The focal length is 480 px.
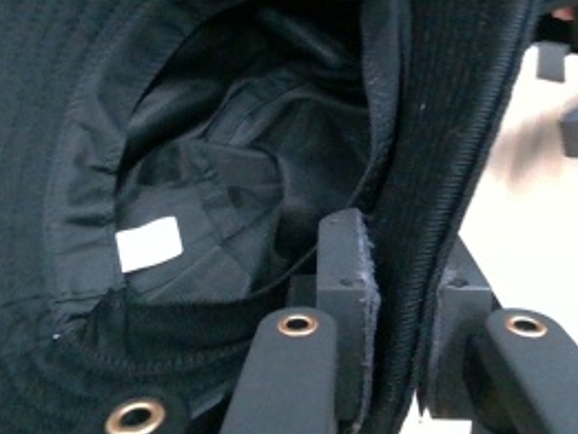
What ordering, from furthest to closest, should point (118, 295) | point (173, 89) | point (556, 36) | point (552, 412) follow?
1. point (556, 36)
2. point (173, 89)
3. point (118, 295)
4. point (552, 412)

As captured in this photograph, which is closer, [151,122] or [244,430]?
[244,430]

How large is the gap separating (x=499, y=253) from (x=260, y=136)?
13.6 cm

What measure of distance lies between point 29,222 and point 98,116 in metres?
0.06

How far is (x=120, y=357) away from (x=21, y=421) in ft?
0.13

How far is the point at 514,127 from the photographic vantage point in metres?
0.29

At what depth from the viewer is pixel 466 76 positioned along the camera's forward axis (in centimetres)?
7.7

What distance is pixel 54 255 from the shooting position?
0.774 ft

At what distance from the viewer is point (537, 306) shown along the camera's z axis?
0.21 meters

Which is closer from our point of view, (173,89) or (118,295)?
(118,295)

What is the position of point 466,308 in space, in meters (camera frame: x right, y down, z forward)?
(0.028, 0.015, 0.074)

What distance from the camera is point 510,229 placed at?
23.7 cm

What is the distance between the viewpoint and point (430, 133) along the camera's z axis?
0.283ft

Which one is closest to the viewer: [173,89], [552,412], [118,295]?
[552,412]

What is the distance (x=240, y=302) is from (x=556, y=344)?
0.17 meters

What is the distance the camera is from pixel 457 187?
0.248ft

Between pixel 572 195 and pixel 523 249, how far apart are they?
0.05 m

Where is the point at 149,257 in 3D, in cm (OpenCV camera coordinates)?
(-6.8, 2.0, 24.5)

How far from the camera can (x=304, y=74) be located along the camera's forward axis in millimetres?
248

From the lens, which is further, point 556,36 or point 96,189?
point 556,36

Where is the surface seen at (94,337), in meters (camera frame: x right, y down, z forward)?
(-0.084, 0.053, 0.218)

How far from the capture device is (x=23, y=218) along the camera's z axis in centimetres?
23.5

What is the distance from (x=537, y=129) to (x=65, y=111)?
10.35 inches
